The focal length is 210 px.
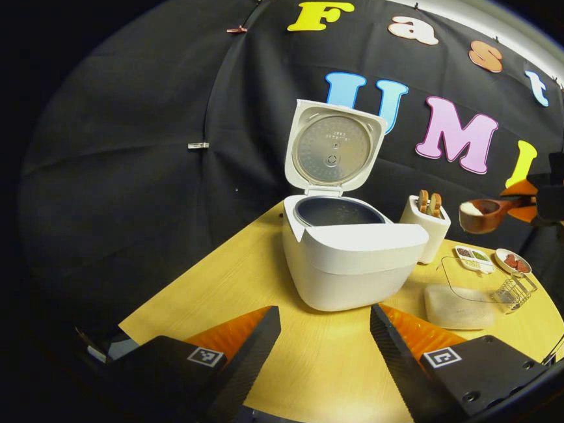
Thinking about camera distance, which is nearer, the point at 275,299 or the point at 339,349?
the point at 339,349

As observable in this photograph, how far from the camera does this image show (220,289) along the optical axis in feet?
1.307

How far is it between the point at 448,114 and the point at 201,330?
1.070 m

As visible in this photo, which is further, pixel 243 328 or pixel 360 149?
pixel 360 149

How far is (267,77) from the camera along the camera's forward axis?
728 millimetres

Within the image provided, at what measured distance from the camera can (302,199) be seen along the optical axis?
498 mm

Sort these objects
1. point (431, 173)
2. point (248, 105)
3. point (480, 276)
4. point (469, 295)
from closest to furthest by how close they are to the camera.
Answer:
point (469, 295)
point (480, 276)
point (431, 173)
point (248, 105)

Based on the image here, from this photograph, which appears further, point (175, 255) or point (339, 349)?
point (175, 255)

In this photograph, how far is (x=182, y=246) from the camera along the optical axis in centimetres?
91.4

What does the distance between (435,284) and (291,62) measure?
107.4 cm

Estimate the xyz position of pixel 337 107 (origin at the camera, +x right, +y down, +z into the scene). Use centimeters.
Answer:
(11.5, -26.9, 40.6)

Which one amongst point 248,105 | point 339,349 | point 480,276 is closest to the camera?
point 339,349

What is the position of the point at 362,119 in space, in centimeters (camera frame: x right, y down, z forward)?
(18.2, -25.5, 42.9)

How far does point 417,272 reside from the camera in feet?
1.518

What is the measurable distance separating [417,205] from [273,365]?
0.590 meters

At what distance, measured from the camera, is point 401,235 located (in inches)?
11.16

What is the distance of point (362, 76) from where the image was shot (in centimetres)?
62.7

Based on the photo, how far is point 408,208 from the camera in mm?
542

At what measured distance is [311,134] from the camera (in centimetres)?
45.3

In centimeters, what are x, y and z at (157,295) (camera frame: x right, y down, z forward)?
(-27.2, 19.1, 34.8)

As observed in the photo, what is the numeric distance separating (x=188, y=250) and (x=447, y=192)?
1.219 m

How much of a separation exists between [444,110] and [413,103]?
0.453 feet

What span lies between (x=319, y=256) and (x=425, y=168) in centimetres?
68.4
